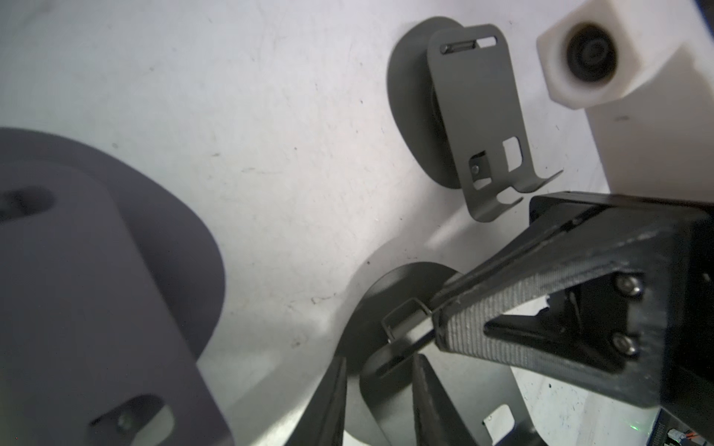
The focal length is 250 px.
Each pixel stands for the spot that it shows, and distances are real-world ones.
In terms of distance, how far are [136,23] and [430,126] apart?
11.5 centimetres

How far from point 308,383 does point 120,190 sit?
8.8 cm

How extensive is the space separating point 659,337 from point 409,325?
0.083 m

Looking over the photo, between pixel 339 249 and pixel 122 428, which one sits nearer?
pixel 122 428

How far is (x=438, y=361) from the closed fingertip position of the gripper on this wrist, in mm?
32

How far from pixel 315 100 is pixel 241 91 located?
0.088 ft

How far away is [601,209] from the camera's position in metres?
0.105

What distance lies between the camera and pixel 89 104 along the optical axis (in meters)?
0.070

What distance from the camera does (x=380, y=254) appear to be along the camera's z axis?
0.116 metres

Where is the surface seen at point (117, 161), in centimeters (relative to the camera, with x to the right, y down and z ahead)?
(-7.3, -1.7, 7.2)

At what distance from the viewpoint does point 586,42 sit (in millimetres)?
90

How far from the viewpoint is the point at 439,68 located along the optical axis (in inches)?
4.37

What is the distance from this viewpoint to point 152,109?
0.076 metres

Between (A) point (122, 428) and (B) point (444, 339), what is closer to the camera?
(A) point (122, 428)

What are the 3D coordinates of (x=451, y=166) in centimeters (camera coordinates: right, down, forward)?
(4.5, -2.9, 13.6)

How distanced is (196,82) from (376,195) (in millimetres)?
75

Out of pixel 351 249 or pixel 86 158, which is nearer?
pixel 86 158

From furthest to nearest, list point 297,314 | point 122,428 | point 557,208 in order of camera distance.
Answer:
1. point 557,208
2. point 297,314
3. point 122,428

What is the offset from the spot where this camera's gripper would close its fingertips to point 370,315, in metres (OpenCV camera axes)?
(0.001, -0.012, 0.016)

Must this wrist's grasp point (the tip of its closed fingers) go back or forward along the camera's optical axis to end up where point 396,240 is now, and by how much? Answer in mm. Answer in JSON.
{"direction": "forward", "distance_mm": 25}

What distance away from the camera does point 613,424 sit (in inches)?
9.45

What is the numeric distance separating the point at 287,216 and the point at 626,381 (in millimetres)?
133

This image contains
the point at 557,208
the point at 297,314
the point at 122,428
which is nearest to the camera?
the point at 122,428

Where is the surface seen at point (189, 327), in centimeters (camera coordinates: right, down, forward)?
(-5.8, 3.1, 8.0)

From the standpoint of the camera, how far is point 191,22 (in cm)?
8.1

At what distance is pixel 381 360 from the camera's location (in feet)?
0.344

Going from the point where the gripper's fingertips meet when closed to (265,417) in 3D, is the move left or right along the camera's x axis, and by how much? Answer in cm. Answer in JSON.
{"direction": "left", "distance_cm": 3.8}
